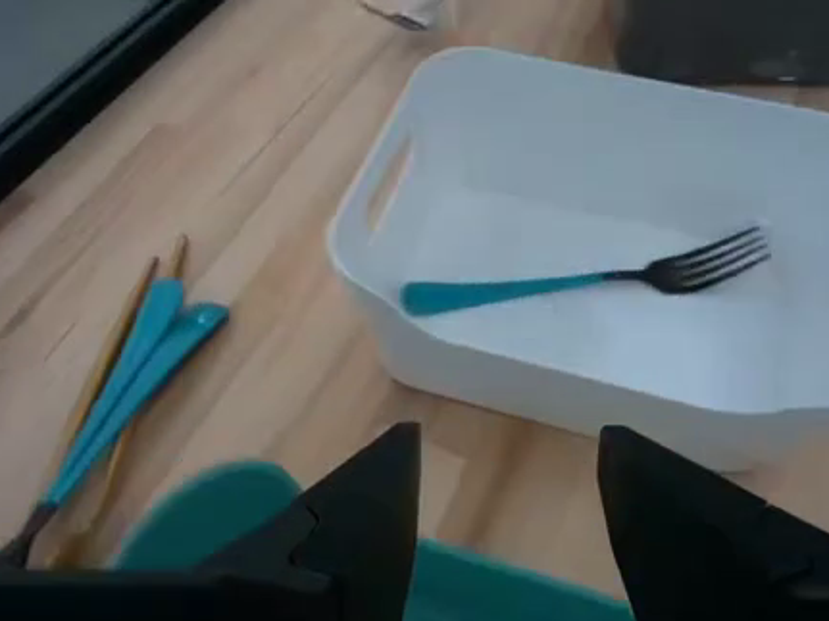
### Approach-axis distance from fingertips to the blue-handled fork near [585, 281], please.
Approx. 19.5 cm.

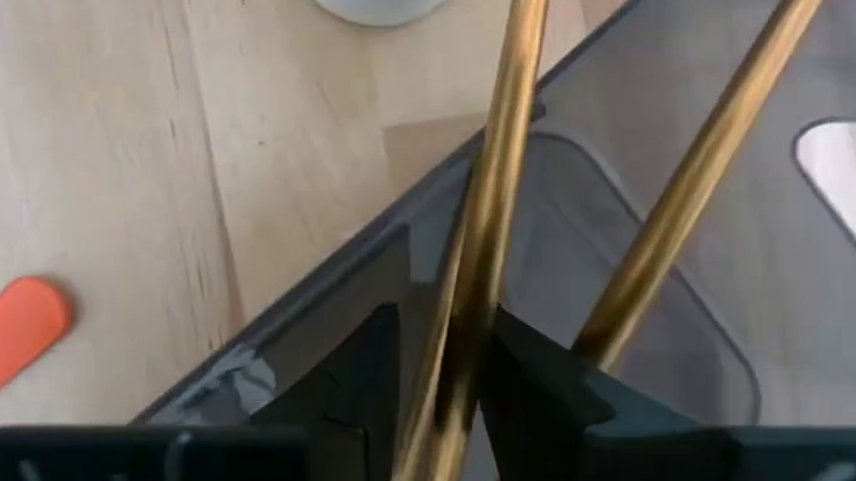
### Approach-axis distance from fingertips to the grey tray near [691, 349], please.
Approx. 3.9 cm.

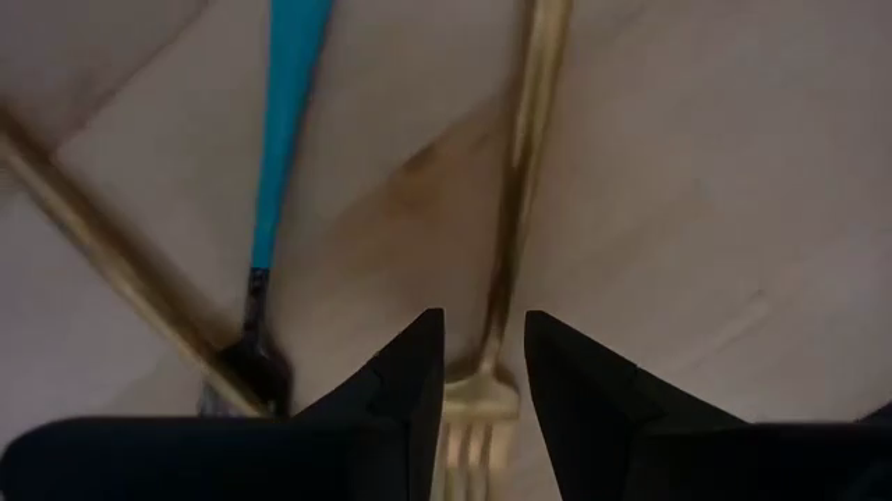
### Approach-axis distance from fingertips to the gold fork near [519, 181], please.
Approx. 0.6 cm.

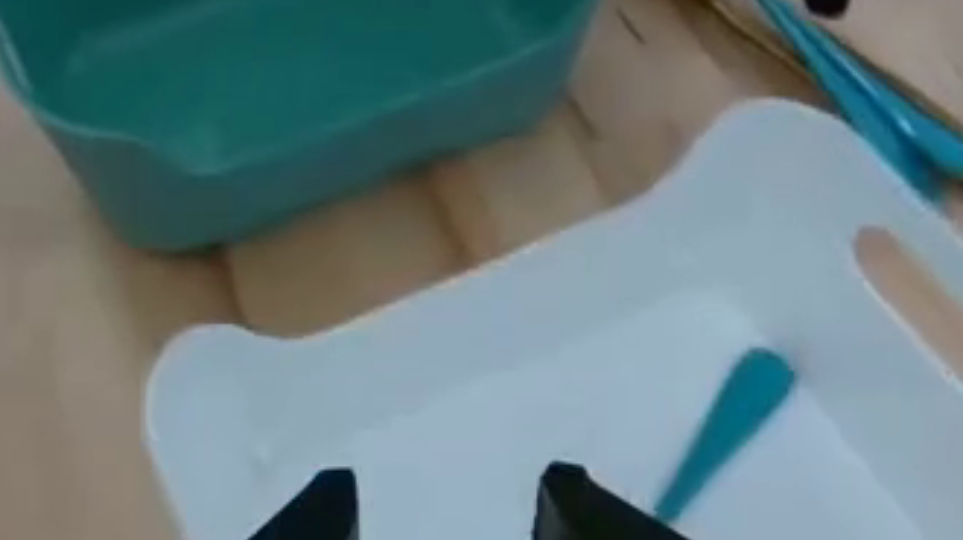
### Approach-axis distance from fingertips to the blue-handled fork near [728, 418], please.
Approx. 16.4 cm.

